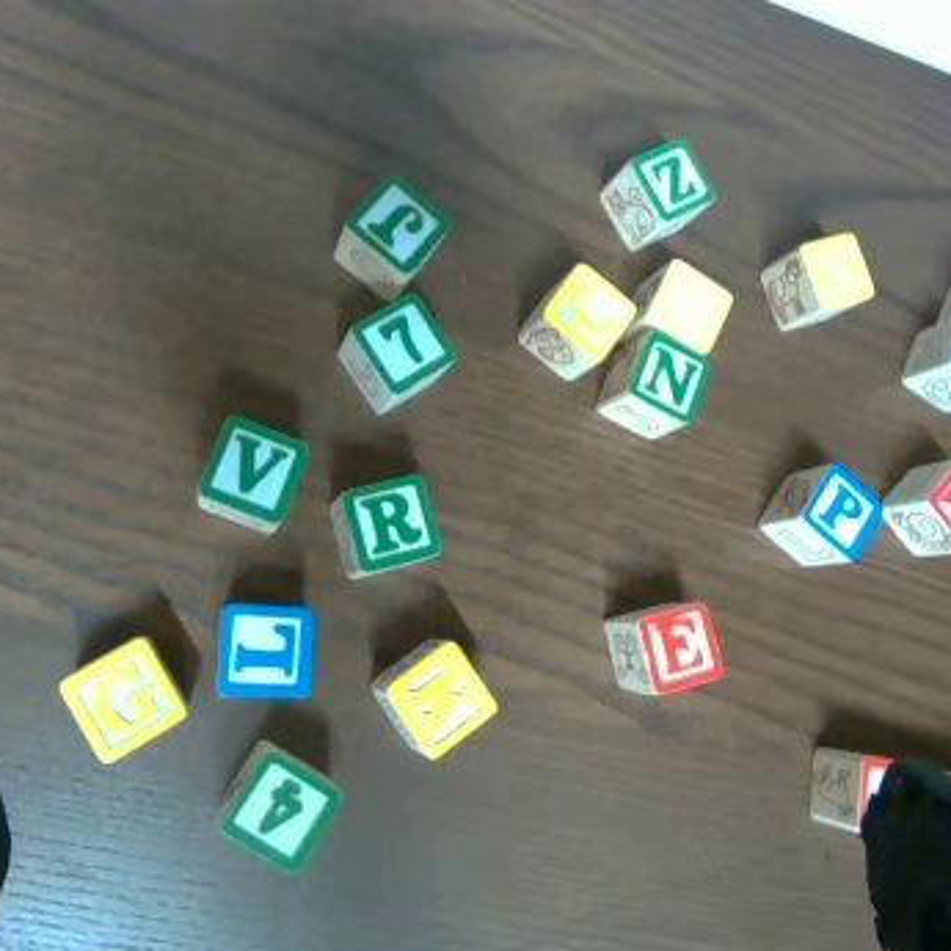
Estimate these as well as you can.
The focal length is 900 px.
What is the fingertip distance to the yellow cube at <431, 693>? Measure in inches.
roughly 8.5 in
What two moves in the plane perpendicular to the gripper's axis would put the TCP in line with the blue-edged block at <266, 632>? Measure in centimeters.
left: 5.3 cm / down: 9.9 cm
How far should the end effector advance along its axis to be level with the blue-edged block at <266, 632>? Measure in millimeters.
roughly 176 mm
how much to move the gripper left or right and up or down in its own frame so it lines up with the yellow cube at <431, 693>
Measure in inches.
right: 0.1 in / down: 4.9 in
